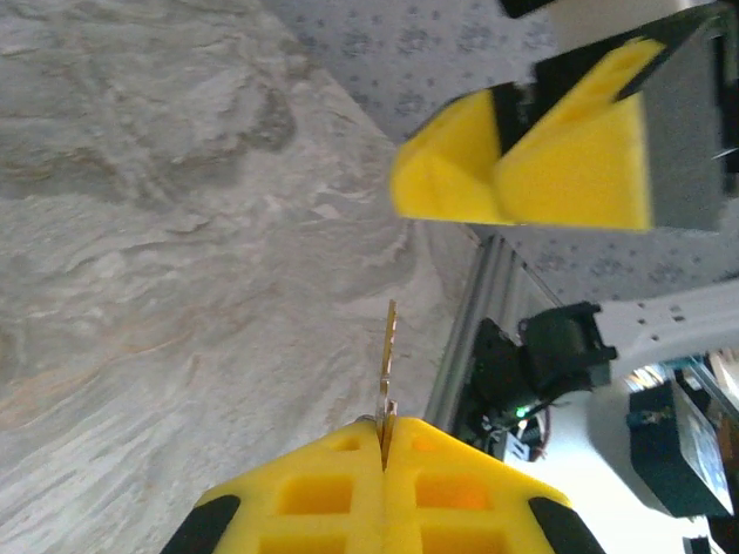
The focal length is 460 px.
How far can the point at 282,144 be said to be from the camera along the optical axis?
50.5cm

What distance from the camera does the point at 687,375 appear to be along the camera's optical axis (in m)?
1.117

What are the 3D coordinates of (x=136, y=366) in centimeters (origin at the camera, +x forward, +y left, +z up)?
(29.9, 15.1, -5.8)

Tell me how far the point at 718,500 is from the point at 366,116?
2.409 ft

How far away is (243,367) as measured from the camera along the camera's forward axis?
34.8 centimetres

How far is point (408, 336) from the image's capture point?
490 millimetres

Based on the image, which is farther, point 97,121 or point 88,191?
point 97,121

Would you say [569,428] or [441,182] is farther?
[569,428]

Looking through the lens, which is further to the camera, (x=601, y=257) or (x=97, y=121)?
(x=601, y=257)

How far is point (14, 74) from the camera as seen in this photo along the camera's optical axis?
34.0cm

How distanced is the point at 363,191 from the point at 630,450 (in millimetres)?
566

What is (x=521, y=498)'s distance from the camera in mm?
63

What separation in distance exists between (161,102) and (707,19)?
0.420 metres

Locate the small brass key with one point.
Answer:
(388, 352)

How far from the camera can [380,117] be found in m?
0.728

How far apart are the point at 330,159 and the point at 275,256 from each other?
18.3 centimetres

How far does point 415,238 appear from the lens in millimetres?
591

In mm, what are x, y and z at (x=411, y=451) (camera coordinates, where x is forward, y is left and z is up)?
(77, -7, -29)
